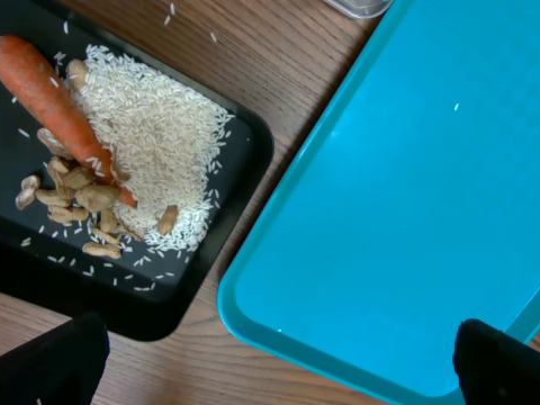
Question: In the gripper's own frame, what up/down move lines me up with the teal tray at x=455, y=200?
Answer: 64 mm down.

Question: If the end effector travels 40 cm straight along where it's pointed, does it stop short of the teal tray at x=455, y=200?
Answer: No.

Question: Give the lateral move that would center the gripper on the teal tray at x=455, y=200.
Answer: 149 mm to the right.

